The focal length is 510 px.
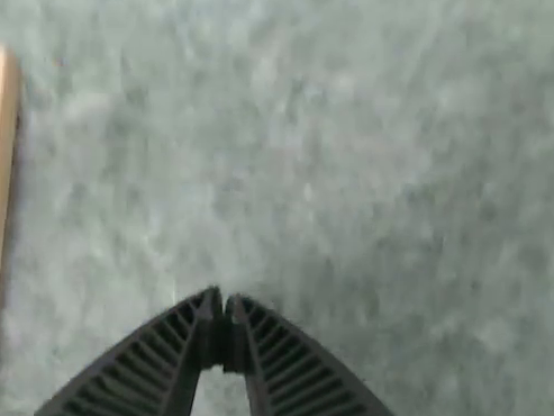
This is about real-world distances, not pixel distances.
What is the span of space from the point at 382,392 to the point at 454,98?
0.089 meters

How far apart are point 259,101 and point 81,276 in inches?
3.08

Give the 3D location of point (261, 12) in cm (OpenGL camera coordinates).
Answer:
(-0.5, 6.6, -17.3)

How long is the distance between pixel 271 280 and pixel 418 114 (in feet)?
0.220

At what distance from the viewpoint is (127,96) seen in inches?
6.68

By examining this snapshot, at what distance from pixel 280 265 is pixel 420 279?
0.039m

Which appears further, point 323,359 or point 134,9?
point 134,9

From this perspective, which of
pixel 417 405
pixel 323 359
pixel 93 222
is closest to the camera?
pixel 323 359

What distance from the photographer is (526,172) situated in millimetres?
151

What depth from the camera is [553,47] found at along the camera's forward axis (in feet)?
0.525

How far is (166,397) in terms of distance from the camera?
3.49 inches

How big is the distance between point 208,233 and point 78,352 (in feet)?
0.172

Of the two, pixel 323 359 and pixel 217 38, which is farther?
pixel 217 38

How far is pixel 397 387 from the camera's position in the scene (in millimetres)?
139

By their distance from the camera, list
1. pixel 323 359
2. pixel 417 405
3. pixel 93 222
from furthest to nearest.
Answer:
pixel 93 222 > pixel 417 405 > pixel 323 359

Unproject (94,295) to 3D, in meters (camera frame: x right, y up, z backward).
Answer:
(-0.055, -0.027, -0.153)

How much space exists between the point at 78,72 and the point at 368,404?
144 millimetres

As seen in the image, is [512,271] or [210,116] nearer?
[512,271]

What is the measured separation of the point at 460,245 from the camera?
5.80 inches

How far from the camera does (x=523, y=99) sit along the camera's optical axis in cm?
15.7

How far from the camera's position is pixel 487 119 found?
15.6 cm

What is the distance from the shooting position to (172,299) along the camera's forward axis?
15.1cm

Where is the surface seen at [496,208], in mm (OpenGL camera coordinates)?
(62, 0, -149)
